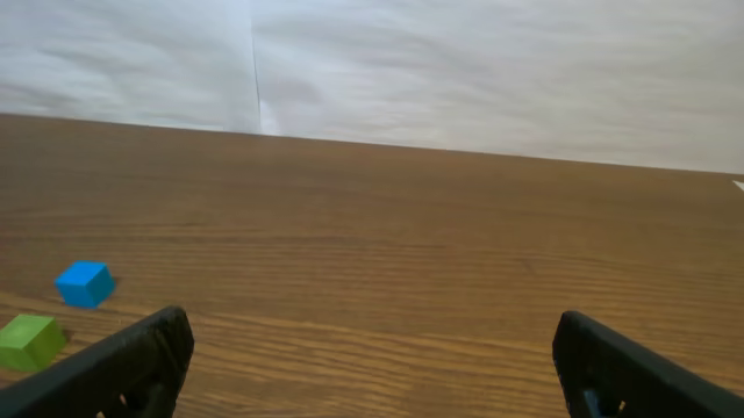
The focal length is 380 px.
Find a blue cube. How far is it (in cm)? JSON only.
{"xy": [85, 285], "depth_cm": 30.4}
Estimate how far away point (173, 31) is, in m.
0.57
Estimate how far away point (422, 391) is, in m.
0.27
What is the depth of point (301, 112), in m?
0.62
